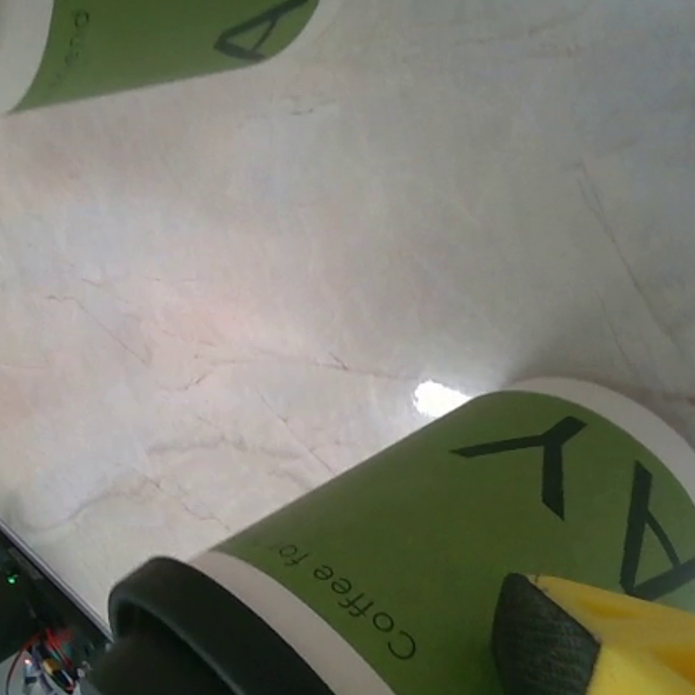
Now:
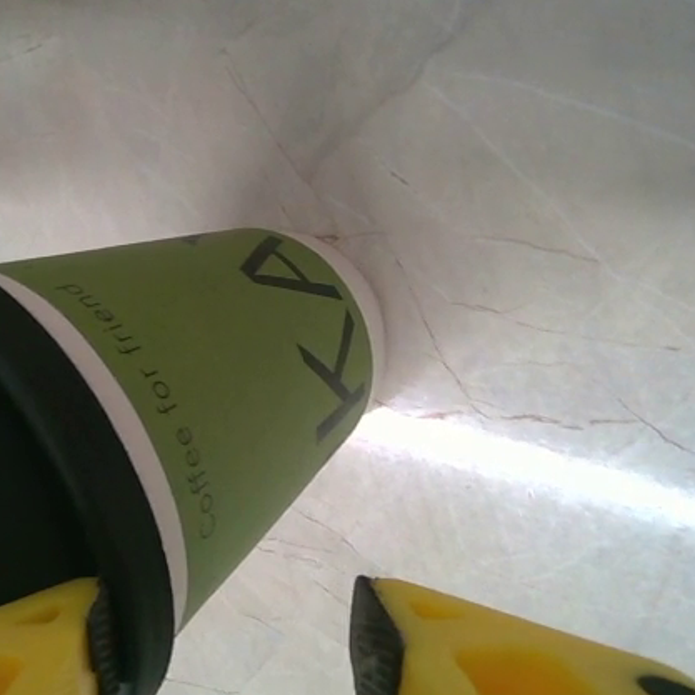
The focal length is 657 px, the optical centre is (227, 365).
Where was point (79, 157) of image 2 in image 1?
[340, 237]
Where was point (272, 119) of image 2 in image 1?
[635, 254]
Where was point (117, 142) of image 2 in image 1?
[397, 233]
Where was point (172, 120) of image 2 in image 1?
[482, 225]
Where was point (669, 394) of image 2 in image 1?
out of view
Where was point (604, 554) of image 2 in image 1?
out of view
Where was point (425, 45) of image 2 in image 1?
out of view
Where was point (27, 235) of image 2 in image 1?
[253, 300]
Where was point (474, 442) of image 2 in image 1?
out of view
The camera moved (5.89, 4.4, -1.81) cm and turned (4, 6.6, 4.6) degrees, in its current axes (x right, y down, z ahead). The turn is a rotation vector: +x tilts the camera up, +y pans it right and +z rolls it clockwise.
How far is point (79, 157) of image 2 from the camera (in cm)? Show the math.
Match in image 1: (340, 237)
Lens distortion: small
With the camera's turn undone = (340, 237) rotated by (-4, -6.6, -4.6) degrees = (254, 280)
Parallax in x = 254 - 79 = 175 px
Pixels from centre = 254 - 227 = 27 px
Depth = (focal length · move right - pixels from centre · move ahead) / parallax = (657 · 5.89 - 27 · (-1.81)) / 175 = (3869.73 - (-48.87)) / 175 = 3918.6 / 175 = 22.4 cm
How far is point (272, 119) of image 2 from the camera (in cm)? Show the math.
Match in image 1: (635, 254)
Lens distortion: small
With the camera's turn undone = (635, 254) rotated by (-4, -6.6, -4.6) degrees = (526, 279)
Parallax in x = 526 - 272 = 254 px
Pixels from centre = 526 - 227 = 299 px
Depth = (focal length · move right - pixels from centre · move ahead) / parallax = (657 · 5.89 - 299 · (-1.81)) / 254 = (3869.73 - (-541.19)) / 254 = 4410.92 / 254 = 17.4 cm
